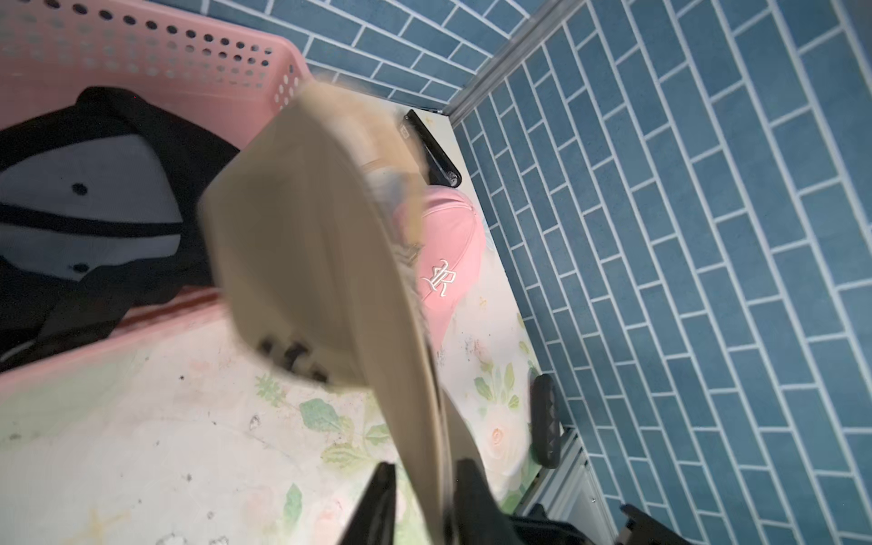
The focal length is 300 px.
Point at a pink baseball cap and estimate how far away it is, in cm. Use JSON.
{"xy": [449, 258], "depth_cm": 41.1}
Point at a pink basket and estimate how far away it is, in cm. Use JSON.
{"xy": [219, 72], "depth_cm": 33.3}
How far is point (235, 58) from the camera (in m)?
0.332
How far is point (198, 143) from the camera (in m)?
0.299
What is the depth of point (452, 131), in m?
0.695
